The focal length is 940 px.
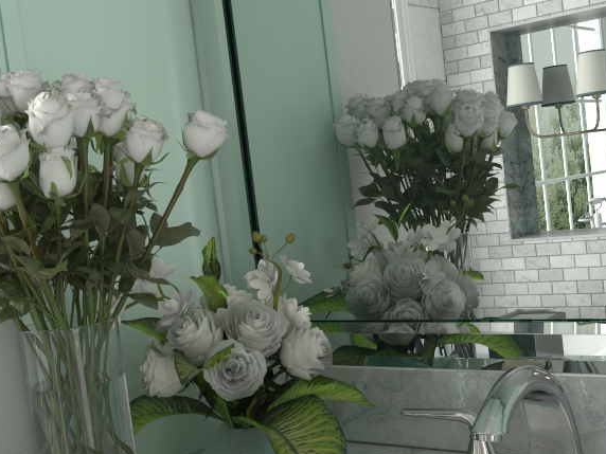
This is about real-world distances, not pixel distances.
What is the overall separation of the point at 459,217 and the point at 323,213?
0.84ft

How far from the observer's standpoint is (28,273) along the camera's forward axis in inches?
45.6

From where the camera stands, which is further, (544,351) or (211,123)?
(544,351)

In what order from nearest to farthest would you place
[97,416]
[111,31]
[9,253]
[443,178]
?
[9,253] < [97,416] < [443,178] < [111,31]

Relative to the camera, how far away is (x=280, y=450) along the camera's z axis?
4.09 ft

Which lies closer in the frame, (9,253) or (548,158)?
(9,253)

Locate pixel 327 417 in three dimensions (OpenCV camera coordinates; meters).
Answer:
(0.03, 0.26, 1.29)

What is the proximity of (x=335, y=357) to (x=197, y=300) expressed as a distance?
0.90ft

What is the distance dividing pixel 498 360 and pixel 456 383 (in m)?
0.09

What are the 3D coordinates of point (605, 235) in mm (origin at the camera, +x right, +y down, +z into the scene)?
(421, 12, 1318)

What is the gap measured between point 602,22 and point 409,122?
0.33 m

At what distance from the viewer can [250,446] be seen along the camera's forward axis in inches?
54.4

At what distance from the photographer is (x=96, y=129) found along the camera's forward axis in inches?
45.6

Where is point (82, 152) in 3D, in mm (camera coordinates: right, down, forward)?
(-275, -92, 1166)

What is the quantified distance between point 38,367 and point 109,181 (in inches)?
10.4

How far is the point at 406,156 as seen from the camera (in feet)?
4.91

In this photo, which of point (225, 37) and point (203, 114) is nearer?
point (203, 114)

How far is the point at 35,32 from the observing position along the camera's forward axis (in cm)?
145

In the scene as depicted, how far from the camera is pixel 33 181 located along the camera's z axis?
1127 mm

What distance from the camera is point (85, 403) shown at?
1.20 meters

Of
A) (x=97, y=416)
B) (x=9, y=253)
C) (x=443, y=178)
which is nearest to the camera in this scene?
(x=9, y=253)

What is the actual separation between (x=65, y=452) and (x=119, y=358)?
0.14 m

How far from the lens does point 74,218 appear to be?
137cm
